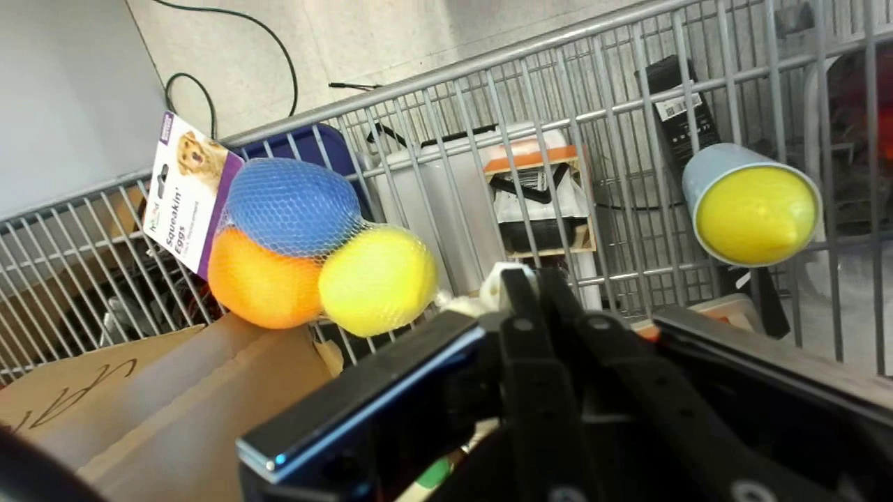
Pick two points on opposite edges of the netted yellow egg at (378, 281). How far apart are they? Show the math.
Real span ~ 7.6 cm
Opposite edges: (330, 318), (425, 246)
Span in the image = sqrt((425 - 330)**2 + (318 - 246)**2) = 119 px
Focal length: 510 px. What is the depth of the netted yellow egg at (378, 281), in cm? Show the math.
Depth = focal length * real span / span in the image = 510 * 7.6 / 119 = 32.6 cm
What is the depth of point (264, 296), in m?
0.328
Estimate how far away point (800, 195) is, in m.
0.211
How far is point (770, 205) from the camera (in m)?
0.214
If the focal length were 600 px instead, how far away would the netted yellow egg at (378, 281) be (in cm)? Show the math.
Depth = focal length * real span / span in the image = 600 * 7.6 / 119 = 38.3 cm
